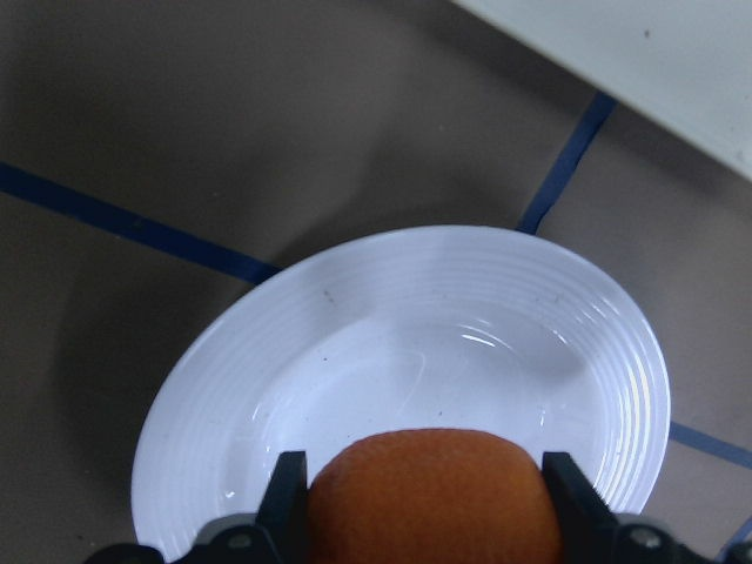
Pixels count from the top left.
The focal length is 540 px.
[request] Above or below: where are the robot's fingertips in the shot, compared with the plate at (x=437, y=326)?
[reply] below
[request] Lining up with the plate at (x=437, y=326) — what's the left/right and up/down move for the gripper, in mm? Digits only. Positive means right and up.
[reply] [10, 35]
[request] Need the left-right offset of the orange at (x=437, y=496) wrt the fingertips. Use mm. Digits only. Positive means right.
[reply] 3
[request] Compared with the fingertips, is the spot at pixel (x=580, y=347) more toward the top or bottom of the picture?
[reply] top
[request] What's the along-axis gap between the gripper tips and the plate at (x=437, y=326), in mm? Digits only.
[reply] 55
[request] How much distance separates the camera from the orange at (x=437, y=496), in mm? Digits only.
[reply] 142
